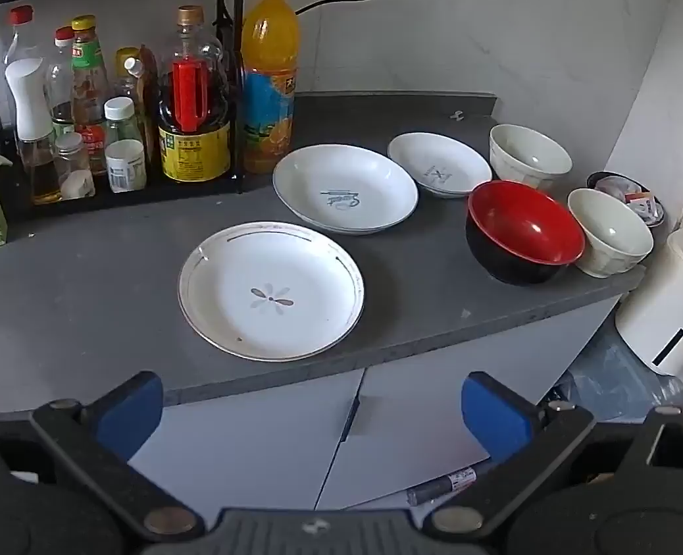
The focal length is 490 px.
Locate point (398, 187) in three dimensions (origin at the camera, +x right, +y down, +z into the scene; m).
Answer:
(0.084, -0.131, 0.709)

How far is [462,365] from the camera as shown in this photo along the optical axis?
65.8 cm

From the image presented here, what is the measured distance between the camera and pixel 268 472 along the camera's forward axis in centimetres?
70.7

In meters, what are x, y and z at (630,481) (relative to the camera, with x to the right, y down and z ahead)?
(0.047, 0.033, 0.064)

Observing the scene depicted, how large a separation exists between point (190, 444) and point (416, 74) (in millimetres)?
765

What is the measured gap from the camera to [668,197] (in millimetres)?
1133

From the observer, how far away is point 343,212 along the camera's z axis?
26.78 inches

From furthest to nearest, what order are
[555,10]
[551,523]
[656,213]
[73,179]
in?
[656,213]
[555,10]
[73,179]
[551,523]

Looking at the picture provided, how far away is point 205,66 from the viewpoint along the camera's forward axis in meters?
0.559

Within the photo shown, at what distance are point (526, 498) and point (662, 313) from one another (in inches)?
38.69

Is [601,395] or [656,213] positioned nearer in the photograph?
[601,395]

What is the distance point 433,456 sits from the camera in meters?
0.922

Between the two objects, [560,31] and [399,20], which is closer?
[399,20]

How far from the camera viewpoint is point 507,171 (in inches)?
29.51

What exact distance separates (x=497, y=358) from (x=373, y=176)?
12.98 inches

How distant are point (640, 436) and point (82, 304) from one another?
0.552 meters

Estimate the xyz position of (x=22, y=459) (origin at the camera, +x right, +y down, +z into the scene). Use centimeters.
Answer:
(-6.4, 3.8, 7.9)

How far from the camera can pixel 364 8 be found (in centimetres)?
75.6

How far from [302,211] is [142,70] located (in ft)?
0.947

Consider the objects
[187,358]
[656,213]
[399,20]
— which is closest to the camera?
[187,358]

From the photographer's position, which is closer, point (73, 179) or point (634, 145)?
point (73, 179)

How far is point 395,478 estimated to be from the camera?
3.103 ft

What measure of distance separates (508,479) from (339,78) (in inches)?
34.10
